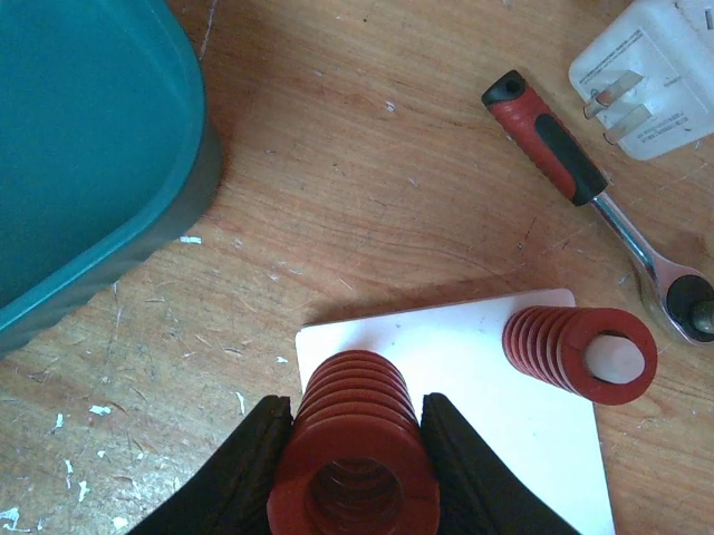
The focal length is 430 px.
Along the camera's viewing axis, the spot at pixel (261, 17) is 8.0 inches out.
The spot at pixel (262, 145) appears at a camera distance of 7.9 inches.
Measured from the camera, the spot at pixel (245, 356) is 7.6 inches away.
